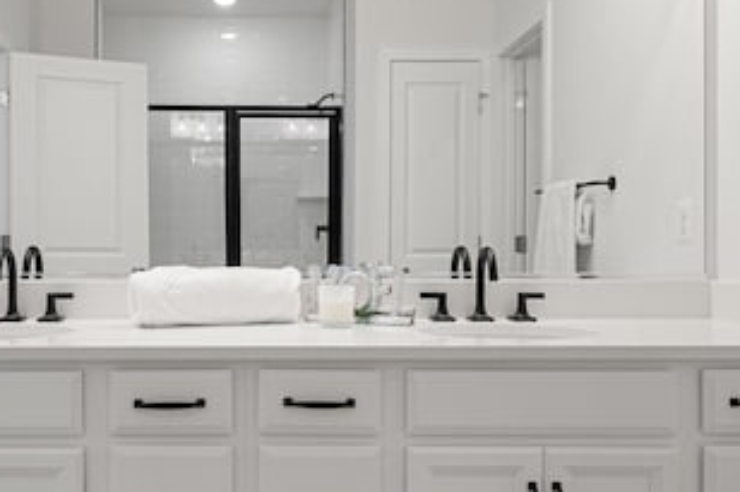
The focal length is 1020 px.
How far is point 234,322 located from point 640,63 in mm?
1261

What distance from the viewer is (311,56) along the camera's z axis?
265 centimetres

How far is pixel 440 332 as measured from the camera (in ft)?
7.95

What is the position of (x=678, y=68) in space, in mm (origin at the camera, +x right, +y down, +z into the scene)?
(784, -456, 2767)

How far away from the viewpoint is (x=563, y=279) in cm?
272

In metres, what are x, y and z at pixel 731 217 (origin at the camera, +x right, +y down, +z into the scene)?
(0.89, -0.07, 2.69)

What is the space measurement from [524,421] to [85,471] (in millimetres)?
871

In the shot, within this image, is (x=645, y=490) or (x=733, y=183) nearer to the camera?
(x=645, y=490)

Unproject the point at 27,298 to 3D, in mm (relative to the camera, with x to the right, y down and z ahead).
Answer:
(-874, 135, 2528)

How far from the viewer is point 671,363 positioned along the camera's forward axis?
6.91 feet

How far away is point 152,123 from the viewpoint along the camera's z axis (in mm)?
2580

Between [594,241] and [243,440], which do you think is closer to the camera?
[243,440]

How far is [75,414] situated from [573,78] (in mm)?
1546

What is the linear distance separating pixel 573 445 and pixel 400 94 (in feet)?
3.39

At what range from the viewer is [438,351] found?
2.02 metres

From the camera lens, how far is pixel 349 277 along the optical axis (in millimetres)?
2571

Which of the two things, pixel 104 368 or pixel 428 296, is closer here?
pixel 104 368

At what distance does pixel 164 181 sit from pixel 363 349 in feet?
2.80

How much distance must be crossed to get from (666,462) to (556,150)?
3.00 feet

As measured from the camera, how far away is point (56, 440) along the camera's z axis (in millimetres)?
1936

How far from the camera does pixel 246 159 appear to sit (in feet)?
8.59
